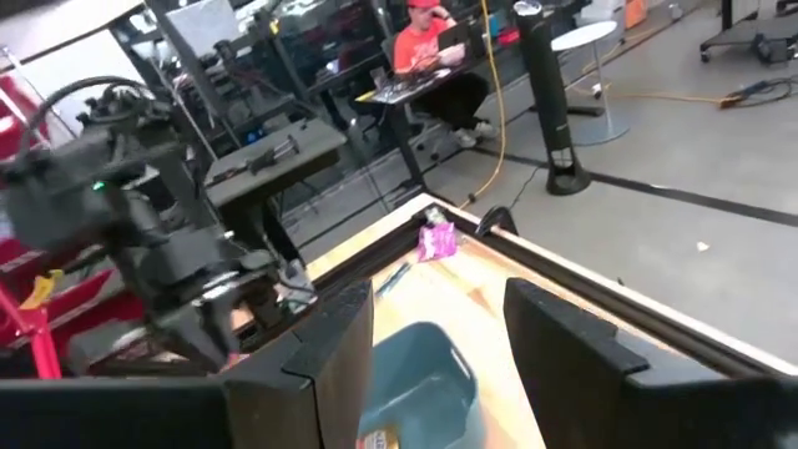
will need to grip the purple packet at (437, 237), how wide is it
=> 2.8 in
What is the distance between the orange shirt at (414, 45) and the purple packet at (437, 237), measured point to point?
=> 103.1 in
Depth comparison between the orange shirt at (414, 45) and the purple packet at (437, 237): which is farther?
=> The orange shirt
